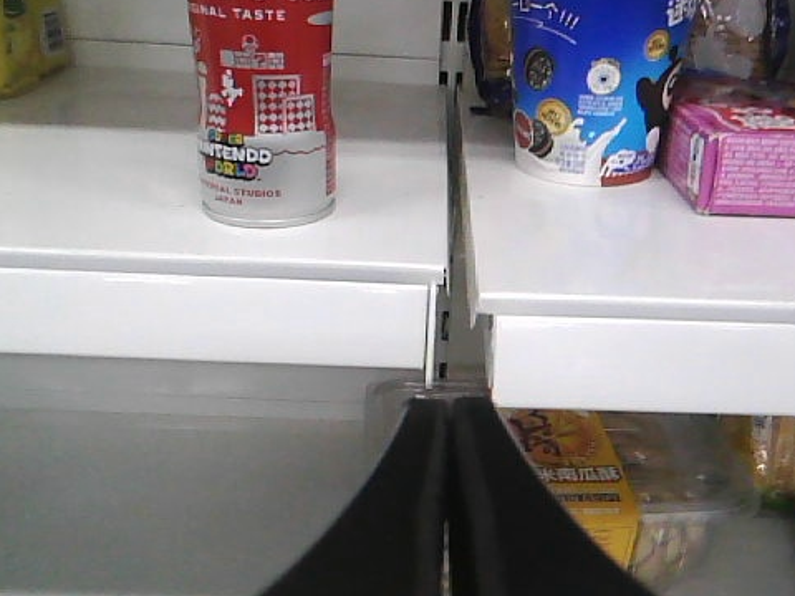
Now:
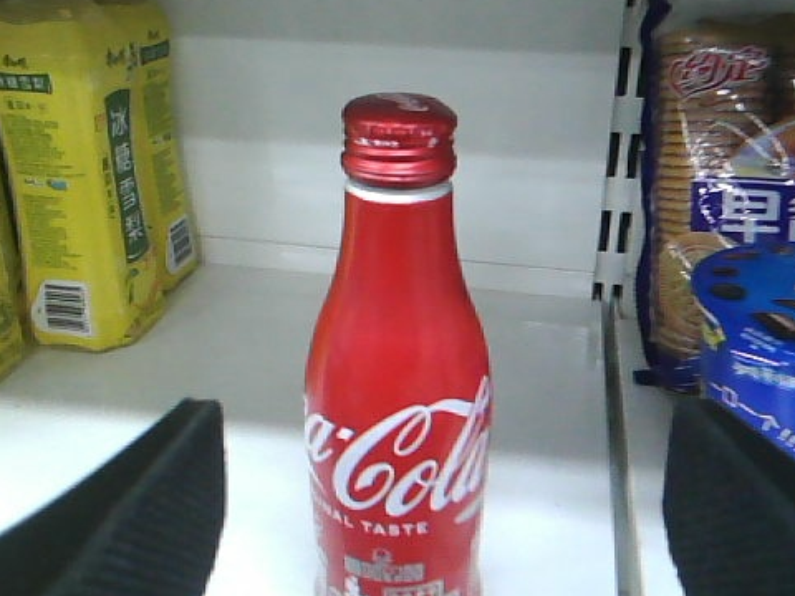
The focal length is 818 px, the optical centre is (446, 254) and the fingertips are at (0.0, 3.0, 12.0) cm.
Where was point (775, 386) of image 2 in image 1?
out of view
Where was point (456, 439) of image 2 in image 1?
out of view
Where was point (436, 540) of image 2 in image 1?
[293, 32]
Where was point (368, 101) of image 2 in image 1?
out of view
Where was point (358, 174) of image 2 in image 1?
out of view
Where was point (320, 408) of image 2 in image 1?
out of view
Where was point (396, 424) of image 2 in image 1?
out of view
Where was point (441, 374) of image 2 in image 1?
out of view
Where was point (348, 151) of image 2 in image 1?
out of view
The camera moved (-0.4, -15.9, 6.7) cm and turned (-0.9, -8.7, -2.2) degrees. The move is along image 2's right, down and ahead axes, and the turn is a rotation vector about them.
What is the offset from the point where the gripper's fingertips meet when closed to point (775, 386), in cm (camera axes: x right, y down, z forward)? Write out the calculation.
In image 1: out of view, so can't triangulate
Depth by eye ≈ 25.6 cm
Right of the camera = (x - centre x) * depth / focal length = (775 - 446) * 25.6 / 818 = 10.3 cm
Down from the camera = (y - centre y) * depth / focal length = (386 - 254) * 25.6 / 818 = 4.1 cm
From the fingertips = (right, down, depth) - fingertips = (10.3, 4.1, 25.6) - (0.0, 3.0, 12.0) = (10.3, 1.1, 13.6) cm
Between the fingers? no
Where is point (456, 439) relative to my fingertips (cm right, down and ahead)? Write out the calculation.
In image 1: out of view, so can't triangulate
Depth by eye ≈ 21.1 cm
Right of the camera = (x - centre x) * depth / focal length = (456 - 446) * 21.1 / 818 = 0.3 cm
Down from the camera = (y - centre y) * depth / focal length = (439 - 254) * 21.1 / 818 = 4.8 cm
From the fingertips = (right, down, depth) - fingertips = (0.3, 4.8, 21.1) - (0.0, 3.0, 12.0) = (0.3, 1.8, 9.1) cm
Between the fingers? no
